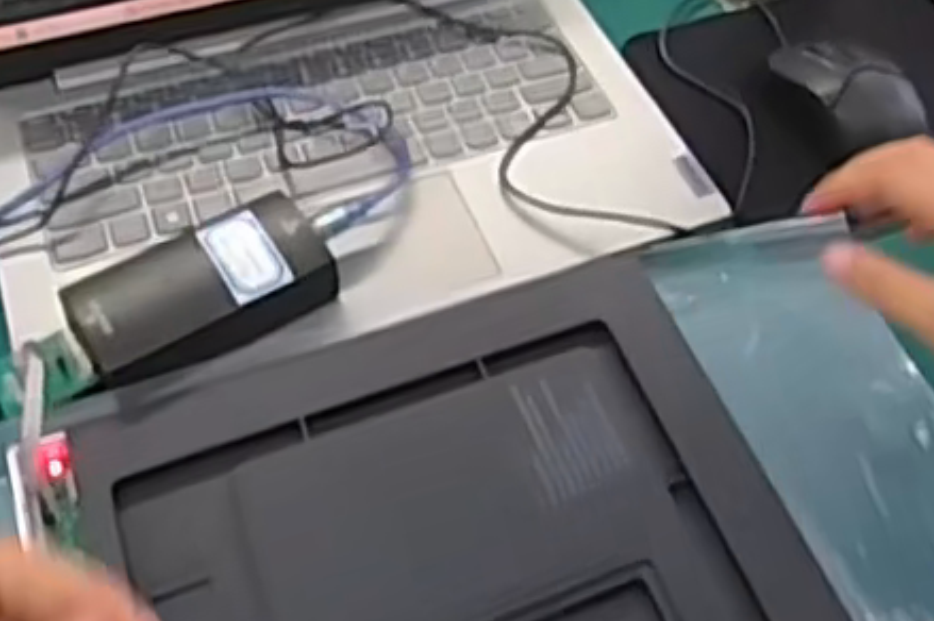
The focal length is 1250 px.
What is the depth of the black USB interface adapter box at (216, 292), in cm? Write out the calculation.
Opposite edges: (78, 350), (326, 237)
Actual size ≈ 11.5 cm
Apparent size = √((326 - 78)² + (350 - 237)²) = 273 px
Distance = focal length × actual size / apparent size = 1250 × 11.5 / 273 = 52.7 cm
